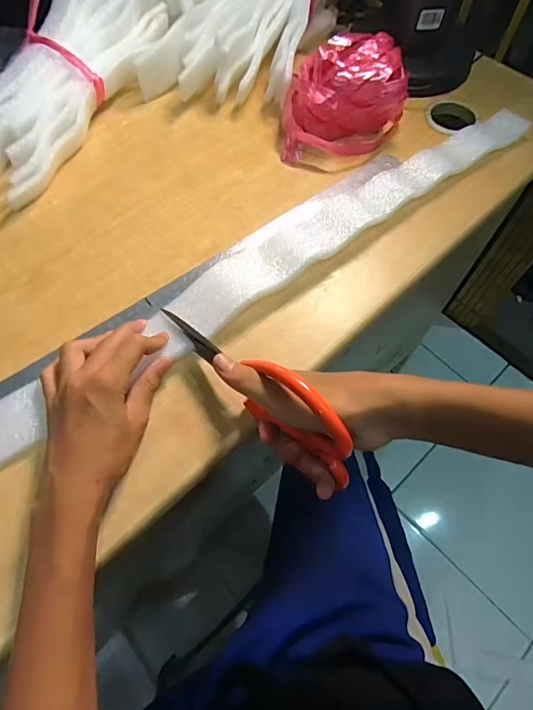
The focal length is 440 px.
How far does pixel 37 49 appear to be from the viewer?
1.567 feet

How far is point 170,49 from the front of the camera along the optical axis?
0.524 metres

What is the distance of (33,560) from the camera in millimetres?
291

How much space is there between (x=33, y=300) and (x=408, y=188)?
0.393 metres

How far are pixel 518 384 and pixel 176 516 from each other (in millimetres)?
997

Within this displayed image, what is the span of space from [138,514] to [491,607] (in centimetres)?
97.5

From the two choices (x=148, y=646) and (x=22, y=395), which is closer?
(x=22, y=395)

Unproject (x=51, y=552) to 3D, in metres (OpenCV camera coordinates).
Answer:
(-0.139, 0.128, 0.288)

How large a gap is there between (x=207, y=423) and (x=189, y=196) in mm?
260

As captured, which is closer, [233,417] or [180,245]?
[233,417]

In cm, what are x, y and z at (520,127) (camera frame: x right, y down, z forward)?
(30.3, -27.2, 53.0)

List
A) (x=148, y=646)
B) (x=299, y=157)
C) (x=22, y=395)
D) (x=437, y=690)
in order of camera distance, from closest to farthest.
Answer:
(x=22, y=395)
(x=437, y=690)
(x=299, y=157)
(x=148, y=646)

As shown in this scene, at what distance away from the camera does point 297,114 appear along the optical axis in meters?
0.500

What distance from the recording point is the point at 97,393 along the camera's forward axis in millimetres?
315

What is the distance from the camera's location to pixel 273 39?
53.5 centimetres

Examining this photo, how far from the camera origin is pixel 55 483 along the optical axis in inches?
11.83

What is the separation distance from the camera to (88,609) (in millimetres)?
283

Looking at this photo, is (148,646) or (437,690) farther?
(148,646)

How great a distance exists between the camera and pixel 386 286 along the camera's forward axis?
43.1 centimetres

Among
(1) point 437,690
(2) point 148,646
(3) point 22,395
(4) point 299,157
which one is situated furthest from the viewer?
(2) point 148,646

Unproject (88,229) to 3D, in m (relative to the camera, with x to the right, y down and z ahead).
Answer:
(-0.185, -0.130, 0.461)

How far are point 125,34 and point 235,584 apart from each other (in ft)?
3.127

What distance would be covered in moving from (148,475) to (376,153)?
16.84 inches
